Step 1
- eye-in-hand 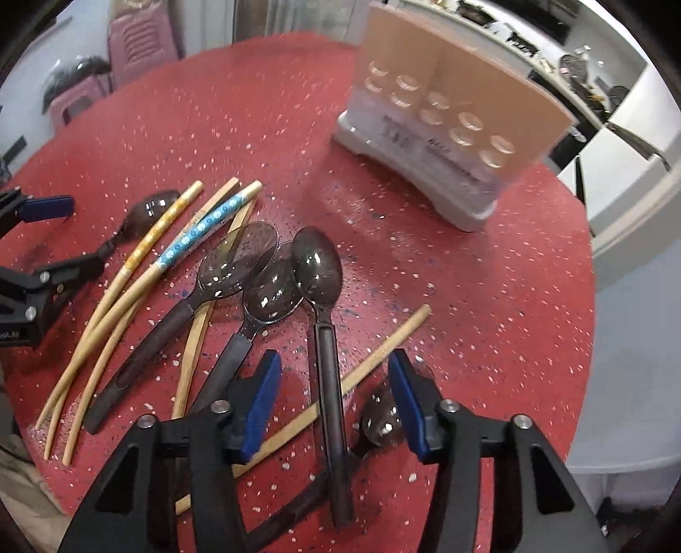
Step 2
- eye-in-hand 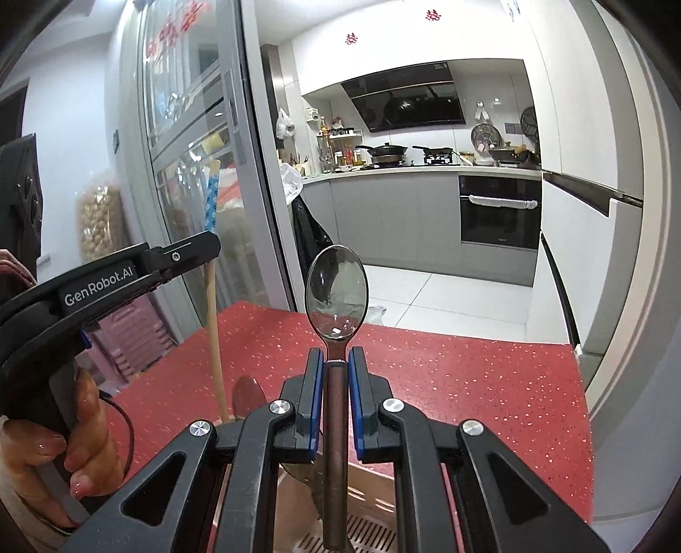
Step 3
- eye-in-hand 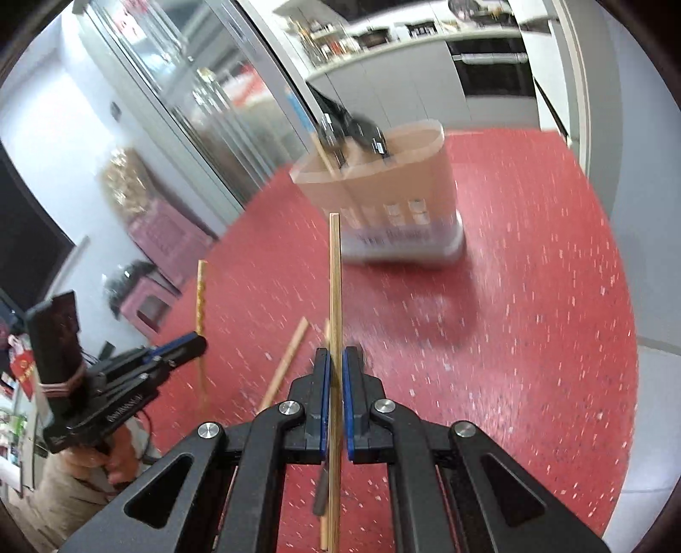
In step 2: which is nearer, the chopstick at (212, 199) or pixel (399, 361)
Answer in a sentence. The nearer to the camera, of the chopstick at (212, 199) and pixel (399, 361), is the chopstick at (212, 199).
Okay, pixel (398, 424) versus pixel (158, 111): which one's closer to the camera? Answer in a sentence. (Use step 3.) Depth-wise, of pixel (398, 424) and pixel (158, 111), the nearer is pixel (398, 424).
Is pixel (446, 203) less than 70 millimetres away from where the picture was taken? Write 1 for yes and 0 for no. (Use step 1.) 0
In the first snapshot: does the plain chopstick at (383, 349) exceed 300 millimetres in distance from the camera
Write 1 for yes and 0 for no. 0
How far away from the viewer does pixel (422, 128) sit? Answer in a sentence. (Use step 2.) The camera sees pixel (422, 128) at a depth of 1829 millimetres.
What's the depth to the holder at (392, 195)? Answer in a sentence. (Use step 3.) From the lens, the holder at (392, 195) is about 213 millimetres away.
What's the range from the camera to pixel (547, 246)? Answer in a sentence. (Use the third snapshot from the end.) As far as I can tell, pixel (547, 246) is 183 millimetres from the camera.
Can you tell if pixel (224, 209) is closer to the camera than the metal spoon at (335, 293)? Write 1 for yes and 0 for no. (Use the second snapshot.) 0
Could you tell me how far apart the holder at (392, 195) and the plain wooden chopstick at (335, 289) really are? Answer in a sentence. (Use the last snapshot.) From the holder at (392, 195) to the plain wooden chopstick at (335, 289) it is 119 millimetres.
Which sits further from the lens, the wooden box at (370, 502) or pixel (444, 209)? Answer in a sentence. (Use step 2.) Of pixel (444, 209) and the wooden box at (370, 502), the camera is farther from pixel (444, 209).
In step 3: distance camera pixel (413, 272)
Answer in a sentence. From the lens, pixel (413, 272) is about 284 millimetres away.
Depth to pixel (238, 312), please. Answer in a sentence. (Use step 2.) Pixel (238, 312) appears at a camera distance of 628 millimetres.
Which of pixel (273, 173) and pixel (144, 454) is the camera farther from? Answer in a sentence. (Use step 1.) Between pixel (273, 173) and pixel (144, 454), the one lying at greater depth is pixel (273, 173).
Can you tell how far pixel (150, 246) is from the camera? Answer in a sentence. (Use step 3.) Measured from the camera, pixel (150, 246) is 1256 millimetres away.
